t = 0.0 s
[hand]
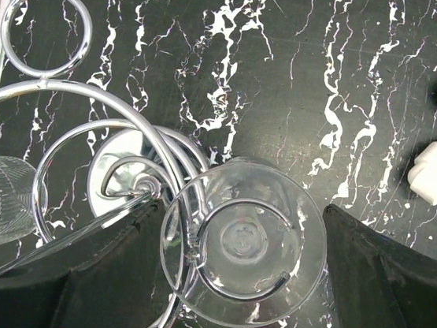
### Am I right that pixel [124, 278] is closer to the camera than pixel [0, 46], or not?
Yep.

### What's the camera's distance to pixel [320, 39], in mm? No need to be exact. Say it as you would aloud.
Three hundred eighty-nine millimetres.

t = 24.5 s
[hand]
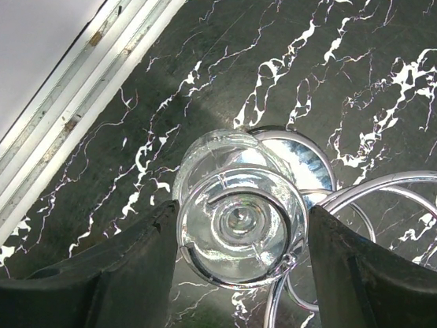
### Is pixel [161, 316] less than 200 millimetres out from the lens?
Yep.

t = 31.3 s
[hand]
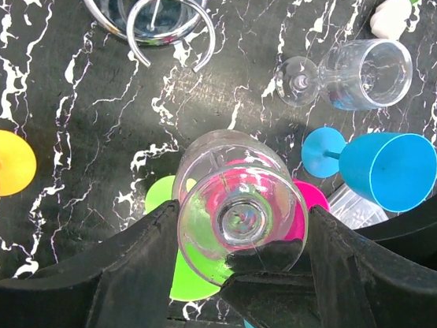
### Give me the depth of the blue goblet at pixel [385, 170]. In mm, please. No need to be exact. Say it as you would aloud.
Three hundred ninety-seven millimetres.

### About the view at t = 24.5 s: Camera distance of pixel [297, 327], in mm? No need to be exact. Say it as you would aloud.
Four hundred twenty-seven millimetres.

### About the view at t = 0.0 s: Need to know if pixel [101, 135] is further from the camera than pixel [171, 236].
Yep.

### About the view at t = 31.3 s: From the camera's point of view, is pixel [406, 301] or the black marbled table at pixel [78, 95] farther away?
The black marbled table at pixel [78, 95].

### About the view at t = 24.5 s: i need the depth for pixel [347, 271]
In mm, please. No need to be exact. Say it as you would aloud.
Eighty-three millimetres.

